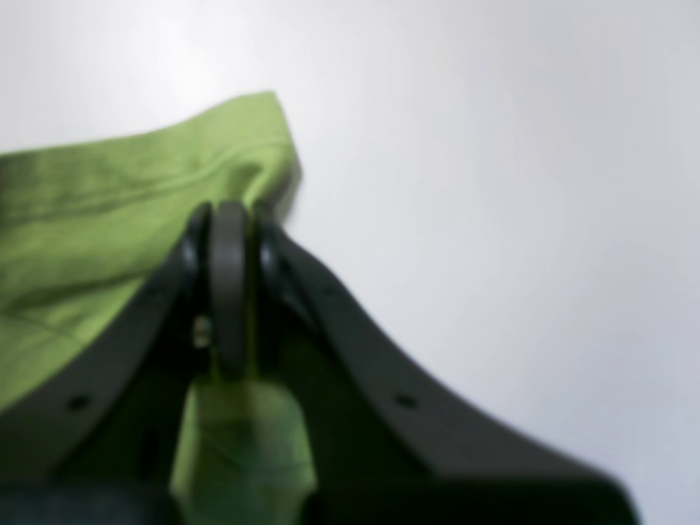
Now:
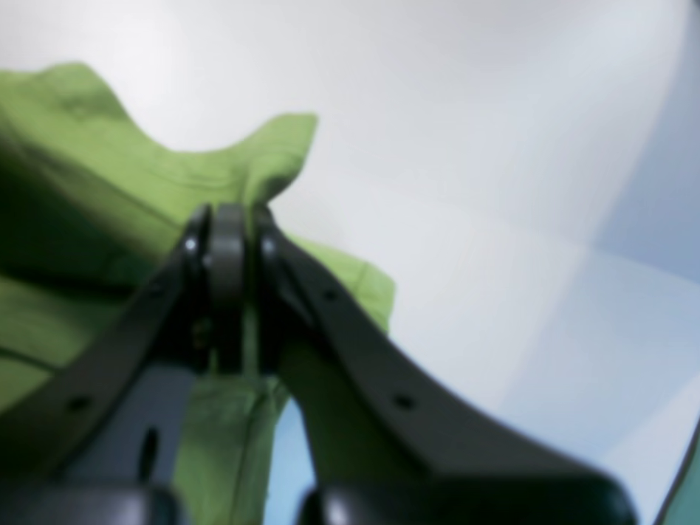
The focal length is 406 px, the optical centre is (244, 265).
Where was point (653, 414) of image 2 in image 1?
out of view
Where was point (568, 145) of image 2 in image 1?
out of view
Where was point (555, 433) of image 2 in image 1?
out of view
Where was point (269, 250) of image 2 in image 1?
on the gripper
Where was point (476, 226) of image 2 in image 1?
out of view
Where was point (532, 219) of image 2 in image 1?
out of view
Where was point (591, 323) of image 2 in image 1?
out of view
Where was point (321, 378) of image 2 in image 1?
on the gripper
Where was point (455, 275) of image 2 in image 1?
out of view
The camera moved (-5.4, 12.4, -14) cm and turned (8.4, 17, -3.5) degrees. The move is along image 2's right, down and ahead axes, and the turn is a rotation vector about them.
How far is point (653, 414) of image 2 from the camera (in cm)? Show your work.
Same point in image 1: out of view, so can't triangulate
Depth by eye ~ 28.3 cm
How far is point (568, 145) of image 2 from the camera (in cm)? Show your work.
Same point in image 1: out of view, so can't triangulate
Depth by eye ~ 28.9 cm
